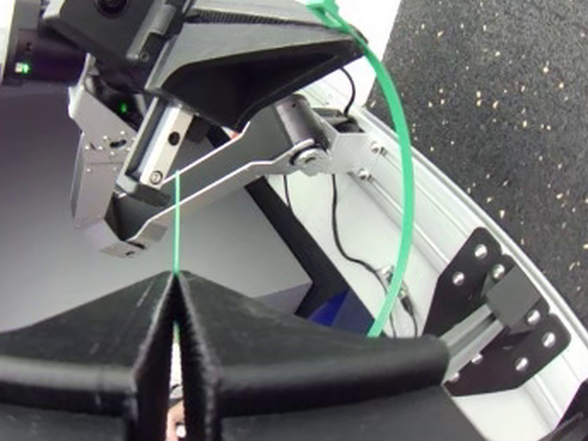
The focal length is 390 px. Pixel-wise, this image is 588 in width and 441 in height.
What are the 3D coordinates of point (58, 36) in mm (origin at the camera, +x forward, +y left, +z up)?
(170, 127, 104)

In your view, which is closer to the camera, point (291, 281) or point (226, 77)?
point (226, 77)

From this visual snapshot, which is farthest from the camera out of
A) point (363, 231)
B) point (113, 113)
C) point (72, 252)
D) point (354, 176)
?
point (72, 252)

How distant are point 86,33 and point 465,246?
1.239 ft

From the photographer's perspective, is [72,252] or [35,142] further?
[35,142]

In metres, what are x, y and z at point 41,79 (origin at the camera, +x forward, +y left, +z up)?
(0.186, 0.148, 0.085)

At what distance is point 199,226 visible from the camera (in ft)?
5.57

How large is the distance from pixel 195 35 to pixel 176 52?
11 millimetres

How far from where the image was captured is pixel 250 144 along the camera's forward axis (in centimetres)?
41.2

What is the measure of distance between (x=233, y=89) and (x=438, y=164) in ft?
1.07

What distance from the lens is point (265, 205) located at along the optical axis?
6.422 feet

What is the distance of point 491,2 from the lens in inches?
12.65

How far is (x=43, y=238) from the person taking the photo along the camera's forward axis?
50.05 inches

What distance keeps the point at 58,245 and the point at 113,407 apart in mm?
1527

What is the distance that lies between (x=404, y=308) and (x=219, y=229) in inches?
52.42

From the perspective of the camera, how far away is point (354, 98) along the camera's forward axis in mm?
479

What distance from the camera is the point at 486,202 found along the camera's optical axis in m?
0.38

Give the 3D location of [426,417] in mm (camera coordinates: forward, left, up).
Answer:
(43, -18, -25)

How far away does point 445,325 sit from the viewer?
1.311ft

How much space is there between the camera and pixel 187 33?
0.14 meters

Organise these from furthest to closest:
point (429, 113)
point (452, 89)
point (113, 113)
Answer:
point (429, 113) > point (452, 89) > point (113, 113)

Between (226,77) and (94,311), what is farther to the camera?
(226,77)

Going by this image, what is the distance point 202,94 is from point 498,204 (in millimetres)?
338
